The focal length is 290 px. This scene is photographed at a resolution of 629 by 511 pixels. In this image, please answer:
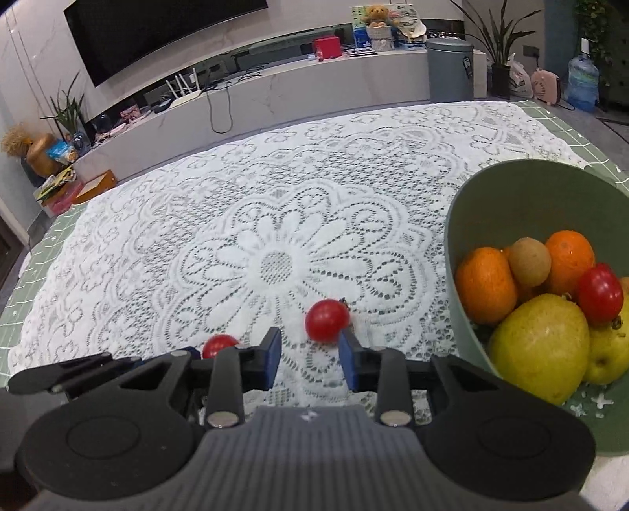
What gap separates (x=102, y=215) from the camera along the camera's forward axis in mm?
443

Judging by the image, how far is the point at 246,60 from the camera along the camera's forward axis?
58.25 inches

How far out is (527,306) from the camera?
0.123 meters

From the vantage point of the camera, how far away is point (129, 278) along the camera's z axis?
29.8 cm

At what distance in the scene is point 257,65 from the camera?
1.510 m

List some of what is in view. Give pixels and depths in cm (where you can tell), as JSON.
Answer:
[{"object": "lace cloth", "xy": [274, 219]}, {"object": "green bowl", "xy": [511, 204], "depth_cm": 16.9}]

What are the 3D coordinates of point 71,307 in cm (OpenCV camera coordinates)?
(-31.5, 5.7, 29.2)

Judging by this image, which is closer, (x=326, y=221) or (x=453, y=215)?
(x=453, y=215)

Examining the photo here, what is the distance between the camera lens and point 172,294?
264mm

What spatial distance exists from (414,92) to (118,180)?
6.501 ft

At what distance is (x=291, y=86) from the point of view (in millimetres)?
1377

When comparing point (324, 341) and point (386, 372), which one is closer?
point (386, 372)

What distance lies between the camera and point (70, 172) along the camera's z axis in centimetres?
150.5

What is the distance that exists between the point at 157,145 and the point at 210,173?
59.03 inches

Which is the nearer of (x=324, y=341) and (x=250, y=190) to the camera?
(x=324, y=341)

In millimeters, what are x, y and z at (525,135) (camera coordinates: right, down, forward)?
(323, -193, 322)

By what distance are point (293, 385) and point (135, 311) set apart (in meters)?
0.187

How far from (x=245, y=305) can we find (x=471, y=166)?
0.947 feet
